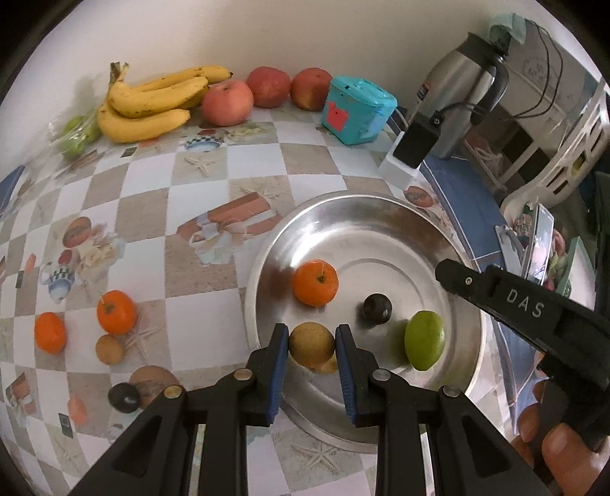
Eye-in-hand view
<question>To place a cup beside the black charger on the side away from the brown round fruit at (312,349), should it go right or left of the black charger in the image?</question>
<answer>right</answer>
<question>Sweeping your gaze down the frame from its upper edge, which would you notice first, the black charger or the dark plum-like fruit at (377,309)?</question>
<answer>the black charger</answer>
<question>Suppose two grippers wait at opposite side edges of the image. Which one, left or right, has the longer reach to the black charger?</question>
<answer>left</answer>
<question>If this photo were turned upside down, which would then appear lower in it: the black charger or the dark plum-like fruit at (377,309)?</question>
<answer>the black charger</answer>
